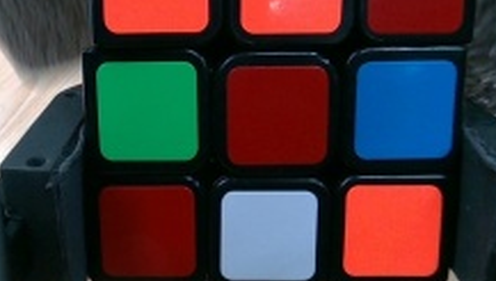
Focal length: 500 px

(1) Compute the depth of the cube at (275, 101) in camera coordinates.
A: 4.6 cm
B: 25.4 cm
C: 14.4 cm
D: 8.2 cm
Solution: D
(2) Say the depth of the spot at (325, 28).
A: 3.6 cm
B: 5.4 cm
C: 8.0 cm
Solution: C
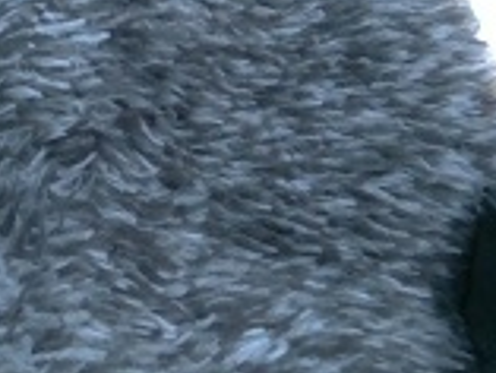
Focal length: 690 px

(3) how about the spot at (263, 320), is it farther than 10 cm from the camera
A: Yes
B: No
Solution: B
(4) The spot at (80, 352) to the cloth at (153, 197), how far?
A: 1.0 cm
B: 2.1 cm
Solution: B
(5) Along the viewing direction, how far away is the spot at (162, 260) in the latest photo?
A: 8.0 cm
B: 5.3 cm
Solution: A
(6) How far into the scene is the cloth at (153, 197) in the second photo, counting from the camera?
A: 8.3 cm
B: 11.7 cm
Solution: A
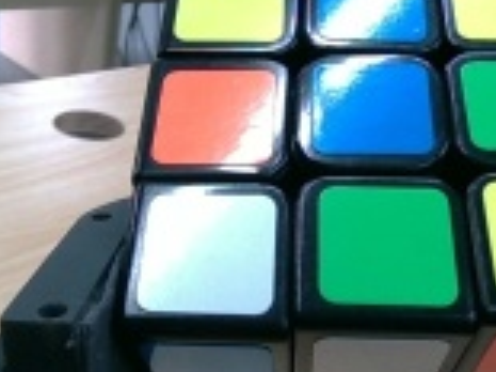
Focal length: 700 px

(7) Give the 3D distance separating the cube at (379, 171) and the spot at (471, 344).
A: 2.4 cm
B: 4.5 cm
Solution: A
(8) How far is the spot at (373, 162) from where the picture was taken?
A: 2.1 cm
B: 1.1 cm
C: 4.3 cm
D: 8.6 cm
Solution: D
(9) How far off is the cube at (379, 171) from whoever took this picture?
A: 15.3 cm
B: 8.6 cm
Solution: B
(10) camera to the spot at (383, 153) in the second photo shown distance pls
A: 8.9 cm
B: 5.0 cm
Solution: A
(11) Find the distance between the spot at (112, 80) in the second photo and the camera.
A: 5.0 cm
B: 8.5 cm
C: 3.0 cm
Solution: B
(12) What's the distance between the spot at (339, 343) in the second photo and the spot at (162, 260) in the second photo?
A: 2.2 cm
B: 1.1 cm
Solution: A
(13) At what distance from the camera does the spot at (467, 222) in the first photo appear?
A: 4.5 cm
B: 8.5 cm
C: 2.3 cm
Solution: B
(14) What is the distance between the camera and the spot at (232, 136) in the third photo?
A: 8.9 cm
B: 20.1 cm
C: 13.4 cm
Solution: A
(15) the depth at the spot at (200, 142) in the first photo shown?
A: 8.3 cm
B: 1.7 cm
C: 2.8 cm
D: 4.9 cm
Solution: A
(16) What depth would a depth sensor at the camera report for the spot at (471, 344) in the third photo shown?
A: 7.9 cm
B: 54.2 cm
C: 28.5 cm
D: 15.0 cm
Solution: A
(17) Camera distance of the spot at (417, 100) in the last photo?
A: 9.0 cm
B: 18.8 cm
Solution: A
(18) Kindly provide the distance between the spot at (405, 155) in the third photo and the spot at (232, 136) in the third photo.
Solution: 2.2 cm
